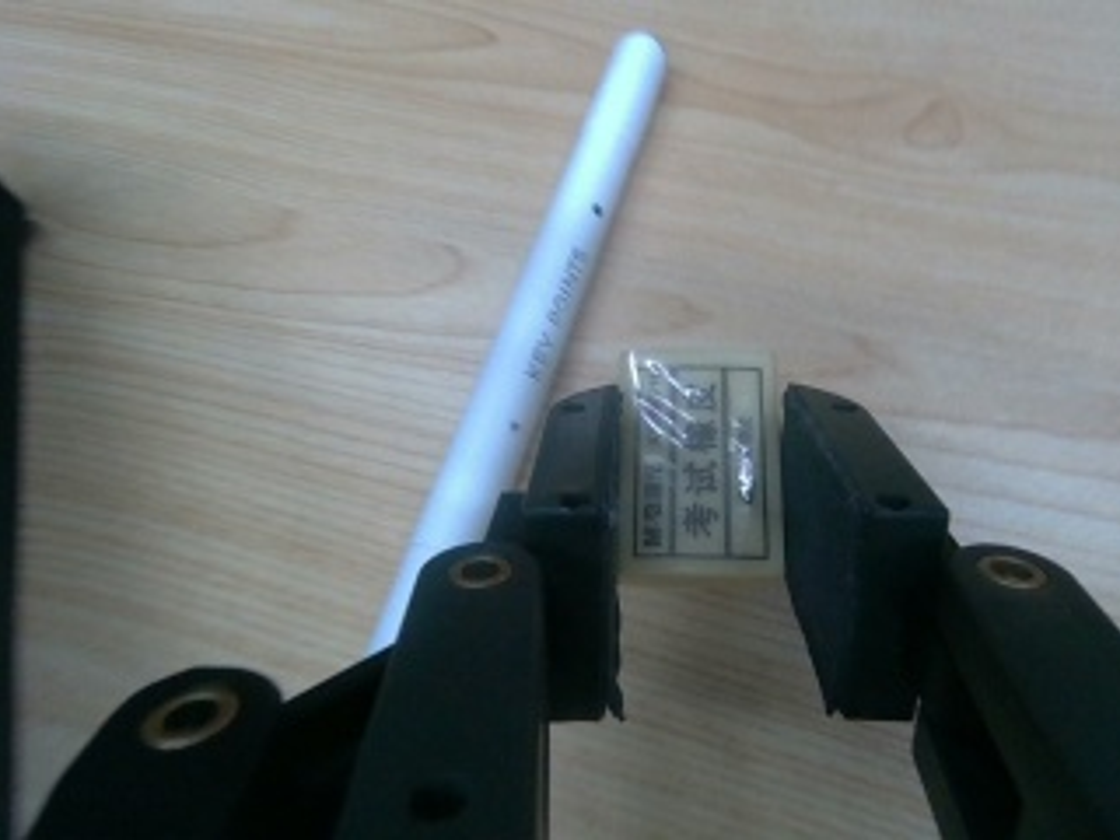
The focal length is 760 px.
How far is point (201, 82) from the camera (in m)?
0.18
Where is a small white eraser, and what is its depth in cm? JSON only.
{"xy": [701, 442], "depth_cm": 11.0}
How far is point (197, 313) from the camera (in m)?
0.16
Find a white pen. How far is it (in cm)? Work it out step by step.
Location: (516, 383)
Edges: (499, 337), (557, 361)
Span in pixels = sqrt((557 - 499)^2 + (361 - 337)^2) = 63 px
True span ≈ 1.1 cm
Distance from the camera = focal length * true span / span in pixels = 760 * 1.1 / 63 = 13.3 cm
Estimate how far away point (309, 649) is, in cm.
13.0
